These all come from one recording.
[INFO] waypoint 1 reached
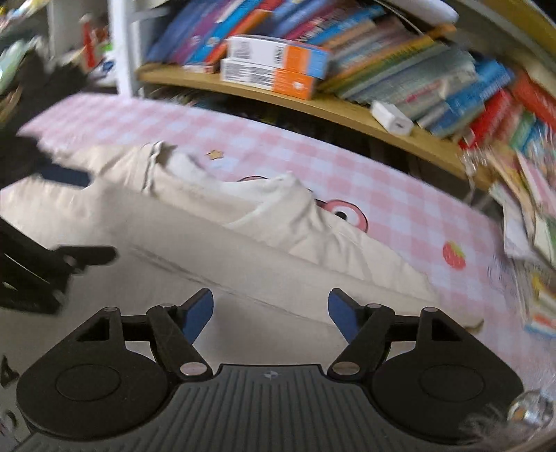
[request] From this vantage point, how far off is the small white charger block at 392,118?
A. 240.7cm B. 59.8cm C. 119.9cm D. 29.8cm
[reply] D
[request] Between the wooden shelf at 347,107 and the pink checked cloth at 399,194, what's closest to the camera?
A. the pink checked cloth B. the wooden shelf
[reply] A
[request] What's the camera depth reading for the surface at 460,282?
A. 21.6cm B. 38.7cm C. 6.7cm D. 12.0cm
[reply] A
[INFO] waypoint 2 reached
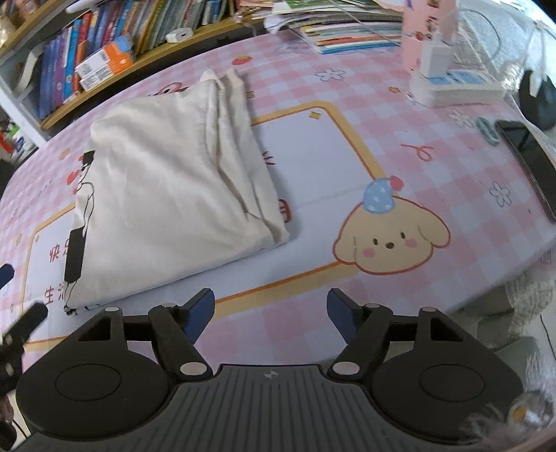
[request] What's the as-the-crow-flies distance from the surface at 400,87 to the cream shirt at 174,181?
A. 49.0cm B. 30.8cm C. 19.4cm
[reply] B
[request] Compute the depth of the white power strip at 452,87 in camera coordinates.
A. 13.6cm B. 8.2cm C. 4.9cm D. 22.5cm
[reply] D
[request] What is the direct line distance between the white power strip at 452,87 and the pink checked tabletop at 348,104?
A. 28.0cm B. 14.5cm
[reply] B
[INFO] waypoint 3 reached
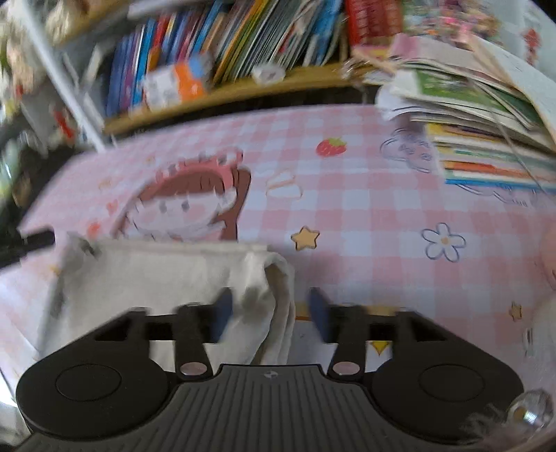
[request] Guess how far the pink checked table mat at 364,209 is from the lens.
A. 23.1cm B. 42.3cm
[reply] A
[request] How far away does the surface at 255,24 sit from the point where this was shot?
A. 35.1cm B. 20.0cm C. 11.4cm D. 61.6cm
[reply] A
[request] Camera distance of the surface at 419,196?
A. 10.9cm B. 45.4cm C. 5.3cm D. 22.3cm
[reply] D
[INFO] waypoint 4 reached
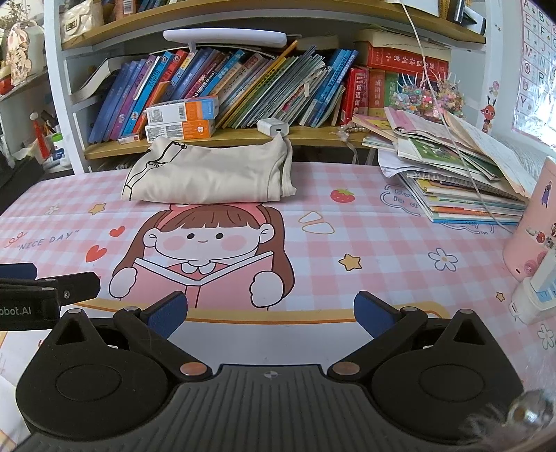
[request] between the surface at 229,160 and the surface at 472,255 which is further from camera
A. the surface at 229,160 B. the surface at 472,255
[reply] A
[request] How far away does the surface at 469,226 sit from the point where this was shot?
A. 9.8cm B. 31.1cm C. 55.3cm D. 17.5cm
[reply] B
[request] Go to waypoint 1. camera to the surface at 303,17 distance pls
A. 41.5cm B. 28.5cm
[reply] B
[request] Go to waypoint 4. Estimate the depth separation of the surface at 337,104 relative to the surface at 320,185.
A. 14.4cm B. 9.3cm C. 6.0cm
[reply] B
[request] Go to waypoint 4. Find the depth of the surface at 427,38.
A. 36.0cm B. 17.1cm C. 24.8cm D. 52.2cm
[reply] A
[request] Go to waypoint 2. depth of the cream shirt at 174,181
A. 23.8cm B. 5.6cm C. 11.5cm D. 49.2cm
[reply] A
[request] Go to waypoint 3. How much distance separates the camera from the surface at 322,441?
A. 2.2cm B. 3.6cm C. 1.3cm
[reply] B
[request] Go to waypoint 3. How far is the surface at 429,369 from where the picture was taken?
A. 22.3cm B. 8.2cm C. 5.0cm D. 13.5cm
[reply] C
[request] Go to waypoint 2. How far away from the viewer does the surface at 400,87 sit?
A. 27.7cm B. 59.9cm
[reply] A
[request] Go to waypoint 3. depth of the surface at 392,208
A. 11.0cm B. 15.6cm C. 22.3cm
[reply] C
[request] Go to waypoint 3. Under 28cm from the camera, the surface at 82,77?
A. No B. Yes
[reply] A
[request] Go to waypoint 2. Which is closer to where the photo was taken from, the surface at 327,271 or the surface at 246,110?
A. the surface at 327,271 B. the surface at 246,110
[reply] A
